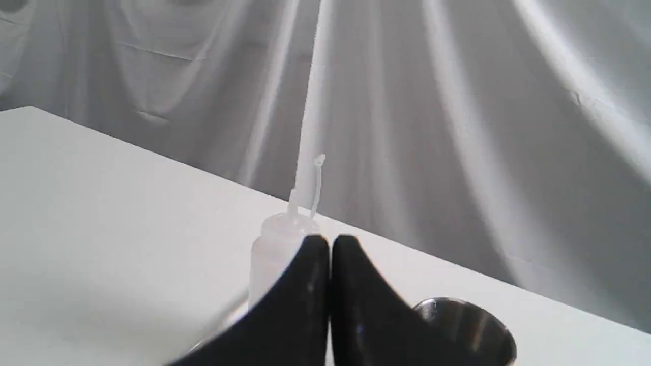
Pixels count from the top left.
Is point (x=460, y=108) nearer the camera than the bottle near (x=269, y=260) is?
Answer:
no
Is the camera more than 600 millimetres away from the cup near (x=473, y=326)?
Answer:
no
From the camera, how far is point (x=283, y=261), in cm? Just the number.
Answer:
38.6
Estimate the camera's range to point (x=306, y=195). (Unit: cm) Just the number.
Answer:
105.4
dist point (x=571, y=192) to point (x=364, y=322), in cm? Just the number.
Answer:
88.3
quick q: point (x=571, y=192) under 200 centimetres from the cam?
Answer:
yes
